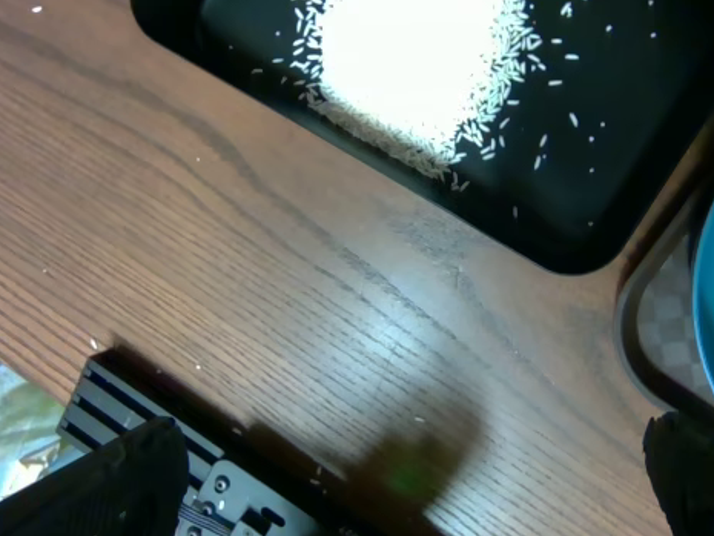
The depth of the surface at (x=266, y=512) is 292mm.
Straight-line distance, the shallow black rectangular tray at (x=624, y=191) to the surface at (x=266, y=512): 262mm.
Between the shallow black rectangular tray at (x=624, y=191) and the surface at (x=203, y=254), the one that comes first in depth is the shallow black rectangular tray at (x=624, y=191).
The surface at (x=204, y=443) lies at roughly 306mm from the camera.
